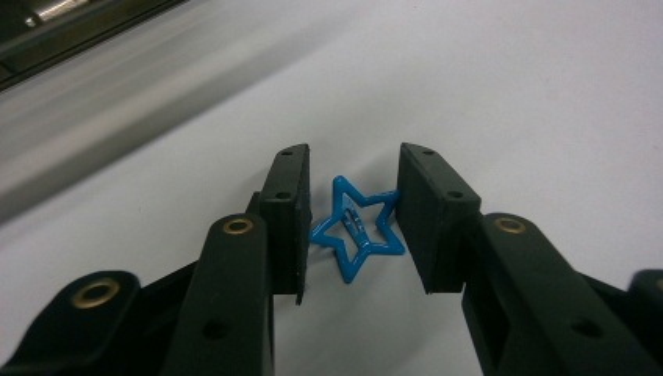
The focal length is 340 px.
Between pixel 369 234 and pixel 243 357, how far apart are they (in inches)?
2.75

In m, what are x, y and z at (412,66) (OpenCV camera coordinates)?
(0.031, -0.047, 0.131)

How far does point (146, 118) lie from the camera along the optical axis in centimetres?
12.4

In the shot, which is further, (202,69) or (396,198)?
(202,69)

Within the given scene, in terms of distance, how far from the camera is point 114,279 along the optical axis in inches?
2.41

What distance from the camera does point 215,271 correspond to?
60 millimetres

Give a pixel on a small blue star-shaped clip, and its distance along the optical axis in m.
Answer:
(351, 220), 0.110 m

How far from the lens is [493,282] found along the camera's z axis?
64mm

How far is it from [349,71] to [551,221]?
8.8 cm

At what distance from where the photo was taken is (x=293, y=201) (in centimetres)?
7.7

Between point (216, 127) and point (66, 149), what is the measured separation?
53 millimetres

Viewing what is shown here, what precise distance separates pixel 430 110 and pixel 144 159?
104 millimetres

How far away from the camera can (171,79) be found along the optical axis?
129mm

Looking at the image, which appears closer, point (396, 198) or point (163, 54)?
point (396, 198)

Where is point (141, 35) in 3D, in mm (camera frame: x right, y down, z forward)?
(-77, -62, 136)

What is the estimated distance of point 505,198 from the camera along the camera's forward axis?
114 mm

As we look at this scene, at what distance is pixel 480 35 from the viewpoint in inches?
5.37
